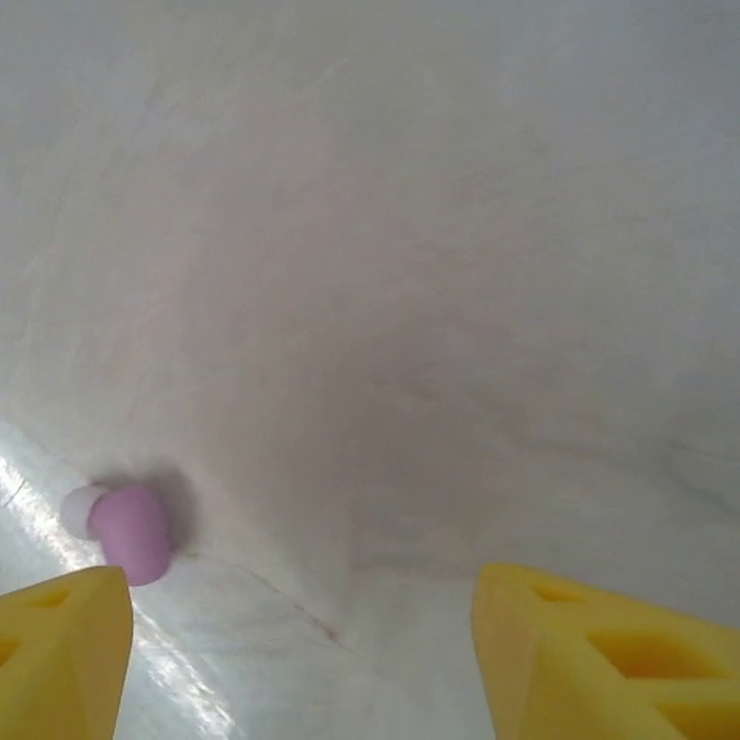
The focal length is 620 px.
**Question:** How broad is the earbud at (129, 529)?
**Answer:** For the earbud at (129, 529), the width is 18 millimeters.

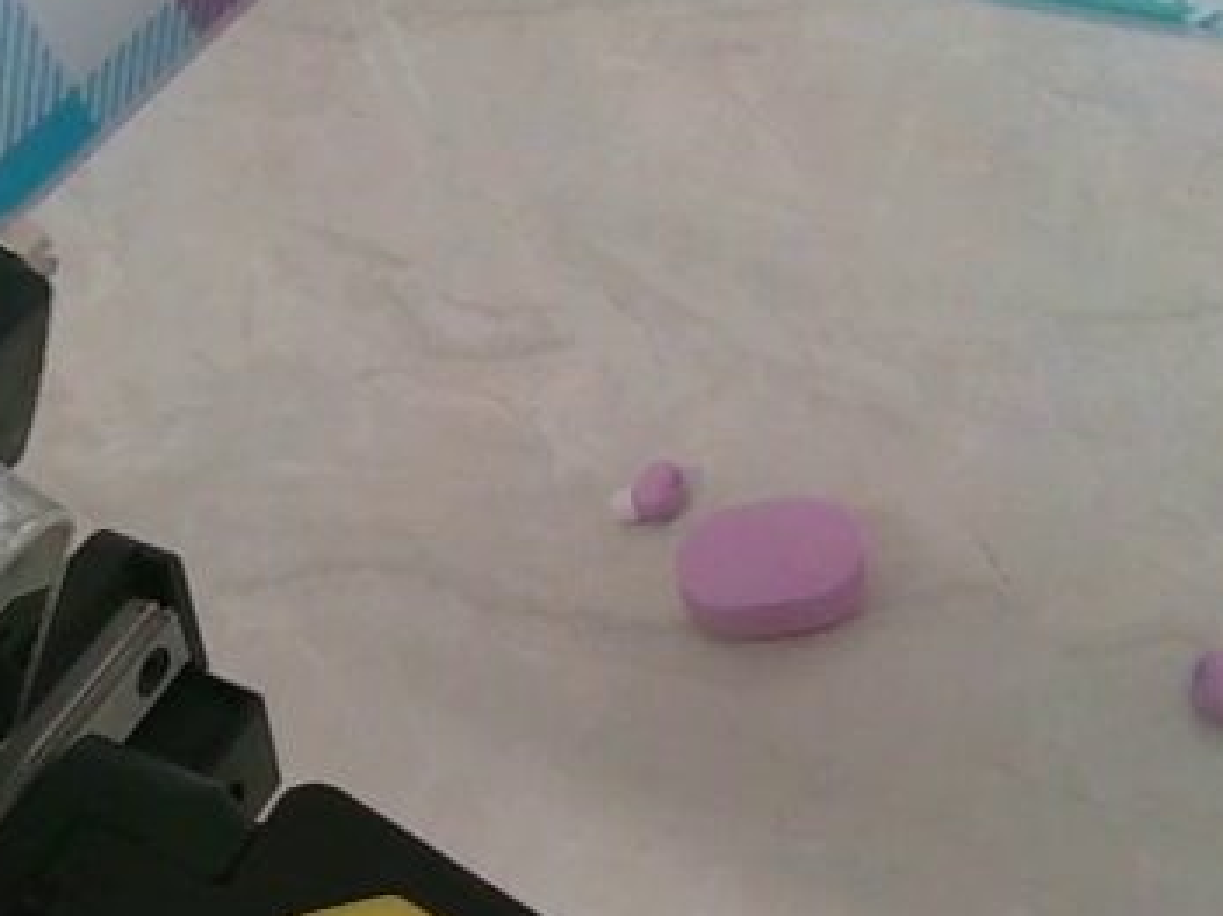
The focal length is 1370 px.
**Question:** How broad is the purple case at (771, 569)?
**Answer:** For the purple case at (771, 569), the width is 60 millimeters.

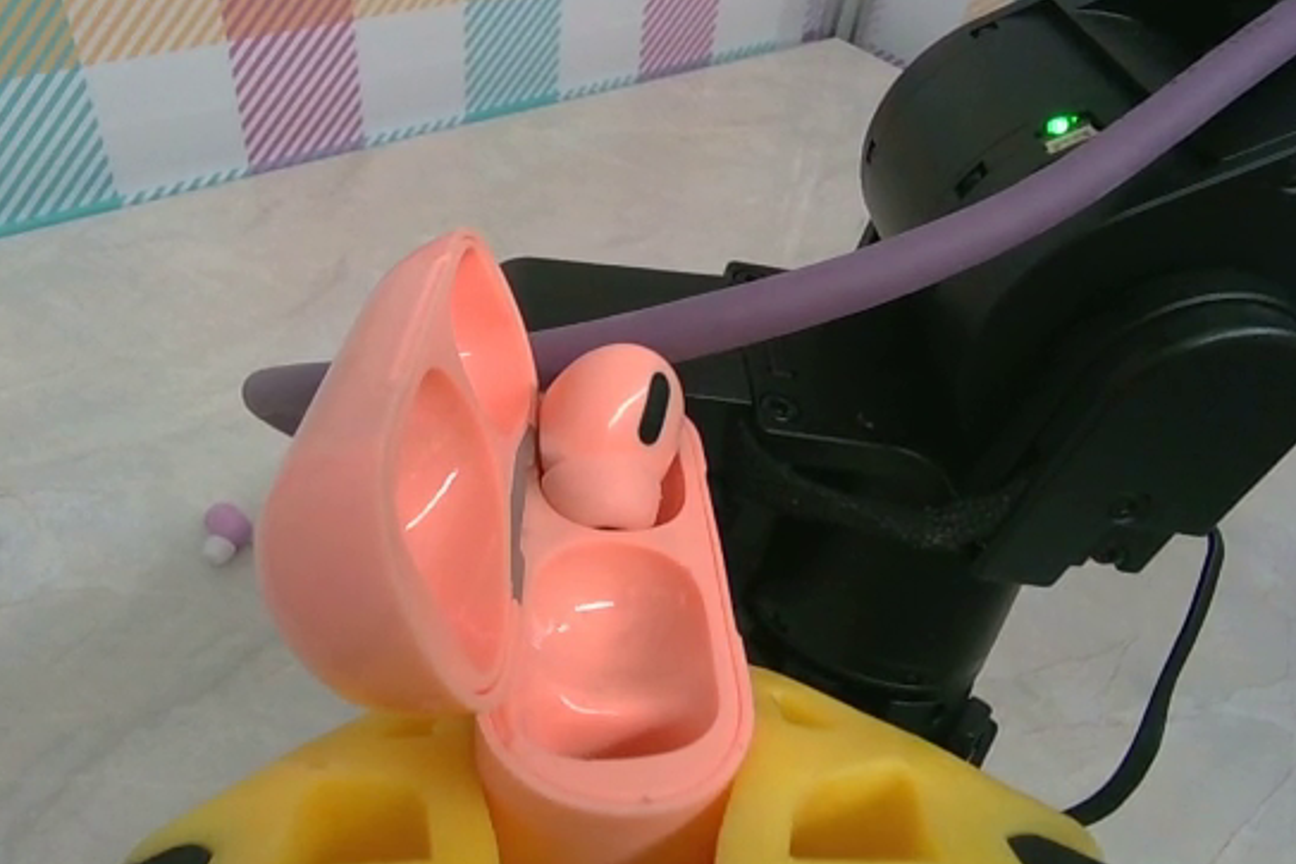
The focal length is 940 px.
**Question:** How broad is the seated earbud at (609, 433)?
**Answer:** For the seated earbud at (609, 433), the width is 15 millimeters.

